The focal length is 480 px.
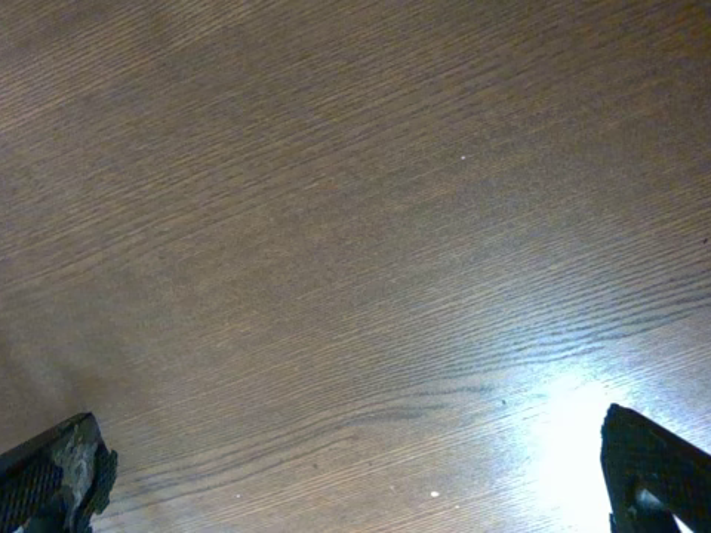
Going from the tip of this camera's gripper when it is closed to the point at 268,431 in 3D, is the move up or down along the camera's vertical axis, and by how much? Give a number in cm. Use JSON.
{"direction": "down", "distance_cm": 7.8}

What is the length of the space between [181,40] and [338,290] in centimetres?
18.0

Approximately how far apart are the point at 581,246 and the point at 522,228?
0.04 metres

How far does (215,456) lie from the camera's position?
1.079 ft

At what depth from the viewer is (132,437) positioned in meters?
0.33

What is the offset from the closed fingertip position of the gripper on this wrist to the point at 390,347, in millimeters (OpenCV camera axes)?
(27, 18, 221)

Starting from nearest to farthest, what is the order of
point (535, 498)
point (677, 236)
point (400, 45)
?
point (400, 45), point (677, 236), point (535, 498)

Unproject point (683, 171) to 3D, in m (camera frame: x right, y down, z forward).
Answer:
(0.199, -0.058, 0.299)

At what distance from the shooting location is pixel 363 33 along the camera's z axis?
28.3 centimetres

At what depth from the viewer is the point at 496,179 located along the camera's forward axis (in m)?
0.30

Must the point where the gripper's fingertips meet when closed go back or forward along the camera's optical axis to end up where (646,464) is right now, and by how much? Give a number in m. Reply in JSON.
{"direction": "back", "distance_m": 0.017}

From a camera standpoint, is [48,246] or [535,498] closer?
[48,246]

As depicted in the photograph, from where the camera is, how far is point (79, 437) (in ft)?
0.26

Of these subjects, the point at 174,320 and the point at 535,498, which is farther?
the point at 535,498

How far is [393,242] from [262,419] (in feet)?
0.49

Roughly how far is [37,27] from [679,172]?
1.311 feet

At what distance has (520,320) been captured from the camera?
31.4 centimetres

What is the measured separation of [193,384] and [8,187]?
17.4cm

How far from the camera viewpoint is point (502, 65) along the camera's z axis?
0.29 meters

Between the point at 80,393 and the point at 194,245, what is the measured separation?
13.3cm

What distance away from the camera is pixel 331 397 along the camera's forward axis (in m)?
0.32

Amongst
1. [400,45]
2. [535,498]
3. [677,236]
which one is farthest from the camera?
[535,498]

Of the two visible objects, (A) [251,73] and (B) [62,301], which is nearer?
(A) [251,73]

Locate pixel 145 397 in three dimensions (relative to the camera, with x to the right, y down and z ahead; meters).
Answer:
(-0.143, 0.090, 0.321)

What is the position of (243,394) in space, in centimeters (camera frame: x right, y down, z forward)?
(-7.6, 8.6, 32.1)

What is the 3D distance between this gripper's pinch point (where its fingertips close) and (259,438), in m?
0.25

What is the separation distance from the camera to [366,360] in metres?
0.32
